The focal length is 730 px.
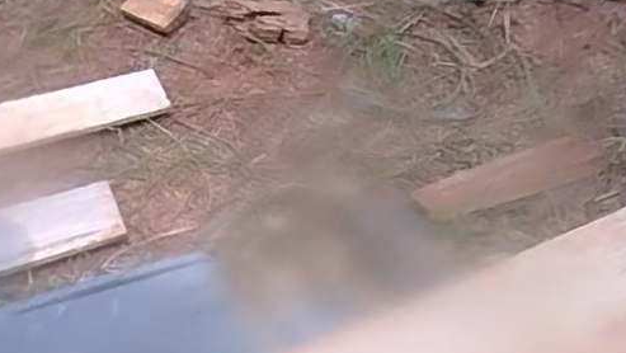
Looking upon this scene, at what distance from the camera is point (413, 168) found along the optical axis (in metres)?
0.837

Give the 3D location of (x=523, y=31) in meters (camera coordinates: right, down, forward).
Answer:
(0.307, -0.212, 1.067)

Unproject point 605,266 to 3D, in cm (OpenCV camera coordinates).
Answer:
(19.8, 6.1, 49.8)

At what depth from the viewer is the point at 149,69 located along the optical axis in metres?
0.901

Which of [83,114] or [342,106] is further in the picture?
[342,106]

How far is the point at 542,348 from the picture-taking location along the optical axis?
44.0 cm

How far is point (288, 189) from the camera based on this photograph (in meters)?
0.790

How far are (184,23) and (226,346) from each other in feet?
2.080

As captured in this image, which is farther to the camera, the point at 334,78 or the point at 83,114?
the point at 334,78

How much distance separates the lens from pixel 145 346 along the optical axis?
43.2 centimetres

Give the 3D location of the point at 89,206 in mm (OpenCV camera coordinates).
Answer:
(-226, 30, 735)

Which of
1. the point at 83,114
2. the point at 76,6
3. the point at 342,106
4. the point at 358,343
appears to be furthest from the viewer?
the point at 76,6

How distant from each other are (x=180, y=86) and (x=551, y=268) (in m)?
0.557

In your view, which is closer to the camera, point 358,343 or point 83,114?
point 358,343

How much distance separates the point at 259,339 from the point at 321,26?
655 mm

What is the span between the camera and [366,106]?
0.917m

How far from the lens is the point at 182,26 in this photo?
98.0 centimetres

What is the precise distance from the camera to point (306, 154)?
33.32 inches

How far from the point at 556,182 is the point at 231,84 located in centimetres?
40.8

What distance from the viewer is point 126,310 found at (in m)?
0.438

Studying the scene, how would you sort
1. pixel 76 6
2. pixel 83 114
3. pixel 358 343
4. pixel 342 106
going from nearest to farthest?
pixel 358 343, pixel 83 114, pixel 342 106, pixel 76 6

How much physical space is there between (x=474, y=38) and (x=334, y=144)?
12.30 inches
